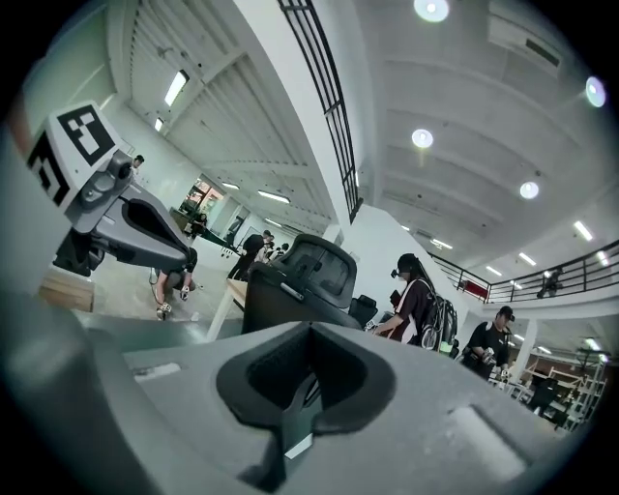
Q1. distance from camera to pixel (411, 231)? No need to be exact. Spell it out.
A1. seven hundred one centimetres

Q2. Verify: pixel (243, 294) has smaller depth from the camera than pixel (402, 145). (yes/no)
A2. yes

Q3. Looking at this photo, is pixel (439, 280) or pixel (311, 157) farther from where the picture was taken?
A3. pixel (439, 280)

